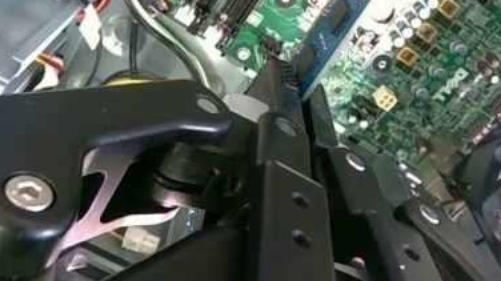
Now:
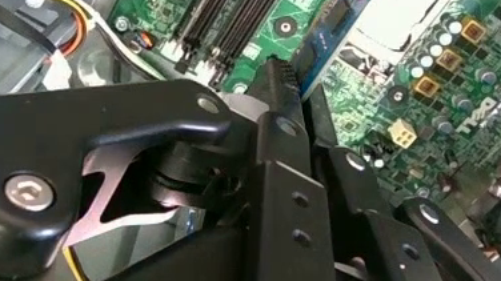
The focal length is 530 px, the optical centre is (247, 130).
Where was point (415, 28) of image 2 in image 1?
[398, 3]
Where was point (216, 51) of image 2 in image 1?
[224, 16]
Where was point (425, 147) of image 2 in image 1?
[405, 112]
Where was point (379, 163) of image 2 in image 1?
[363, 124]
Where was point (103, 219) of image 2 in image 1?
on the gripper
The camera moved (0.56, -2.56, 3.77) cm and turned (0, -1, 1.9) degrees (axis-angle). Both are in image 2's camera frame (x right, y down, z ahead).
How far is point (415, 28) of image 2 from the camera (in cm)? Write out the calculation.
Same point in image 1: (398, 3)
Lens distortion: small
With the camera's turn undone = (398, 3) rotated by (0, 1, -1.9) degrees = (404, -3)
Shift in y = -3 − 28 = -31 px
Pixels from centre = -3 − 130 = -133 px
Depth = (focal length × move down − pixels from centre × move ahead) / shift = (530 × (-2.56) − (-133) × 3.77) / (-31) = (-1356.8 − (-501.41)) / (-31) = -855.39 / (-31) = 27.6 cm
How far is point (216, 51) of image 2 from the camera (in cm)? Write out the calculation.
Same point in image 1: (224, 16)
Lens distortion: small
With the camera's turn undone = (224, 16) rotated by (0, 1, -1.9) degrees = (229, 17)
Shift in y = 17 − 51 = -34 px
Pixels from centre = 17 − 130 = -113 px
Depth = (focal length × move down − pixels from centre × move ahead) / shift = (530 × (-2.56) − (-113) × 3.77) / (-34) = (-1356.8 − (-426.01)) / (-34) = -930.79 / (-34) = 27.4 cm
